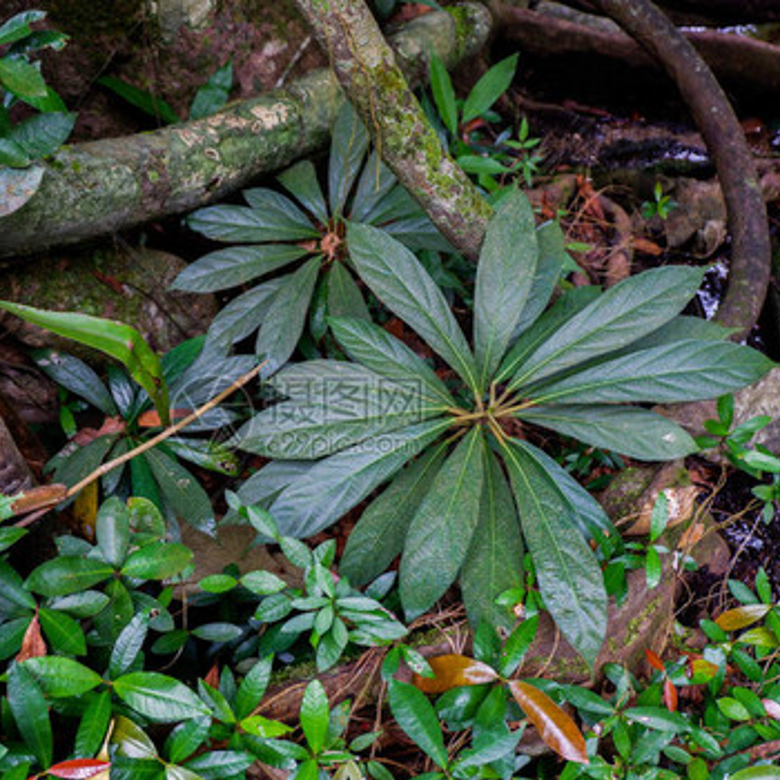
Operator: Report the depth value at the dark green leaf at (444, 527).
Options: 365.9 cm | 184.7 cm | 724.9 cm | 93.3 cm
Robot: 93.3 cm
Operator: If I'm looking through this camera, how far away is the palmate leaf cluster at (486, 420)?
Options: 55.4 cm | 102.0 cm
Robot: 102.0 cm
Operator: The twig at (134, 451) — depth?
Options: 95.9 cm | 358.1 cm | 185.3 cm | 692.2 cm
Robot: 95.9 cm
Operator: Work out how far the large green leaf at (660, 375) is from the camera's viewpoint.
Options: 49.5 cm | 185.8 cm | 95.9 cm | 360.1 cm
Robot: 95.9 cm
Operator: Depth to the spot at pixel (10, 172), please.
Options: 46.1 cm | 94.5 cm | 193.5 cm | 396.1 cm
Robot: 94.5 cm
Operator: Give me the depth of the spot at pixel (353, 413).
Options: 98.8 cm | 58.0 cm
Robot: 98.8 cm
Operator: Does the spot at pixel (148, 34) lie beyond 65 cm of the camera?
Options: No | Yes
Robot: Yes
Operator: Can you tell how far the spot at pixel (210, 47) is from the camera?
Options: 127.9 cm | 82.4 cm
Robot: 127.9 cm
